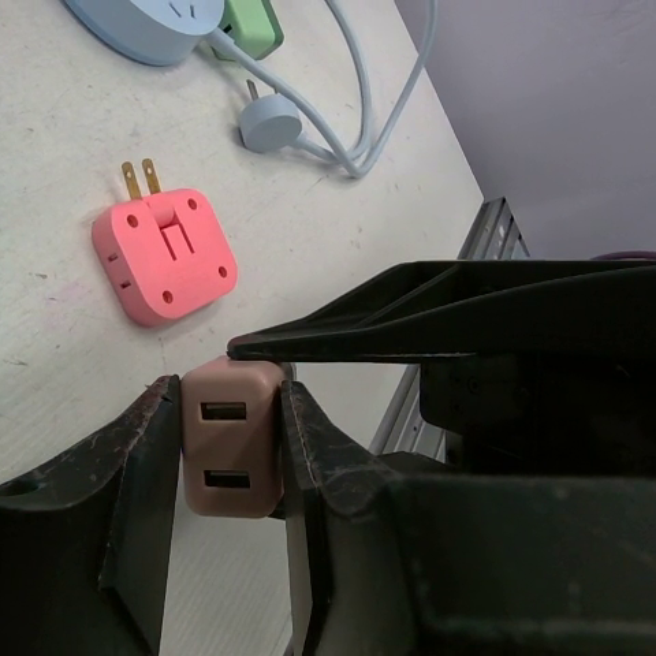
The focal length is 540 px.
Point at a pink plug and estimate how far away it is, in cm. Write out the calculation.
Location: (160, 245)
Edges: (123, 164), (192, 310)
Span in the image = √((192 − 123)² + (310 − 164)²) = 161 px
True span ≈ 7.2 cm
Depth = focal length × true span ÷ span in the image = 540 × 7.2 ÷ 161 = 24.1 cm
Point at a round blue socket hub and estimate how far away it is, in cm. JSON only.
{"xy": [155, 33], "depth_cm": 25.9}
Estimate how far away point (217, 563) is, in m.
0.24
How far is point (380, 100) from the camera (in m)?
0.50
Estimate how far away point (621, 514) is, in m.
0.03
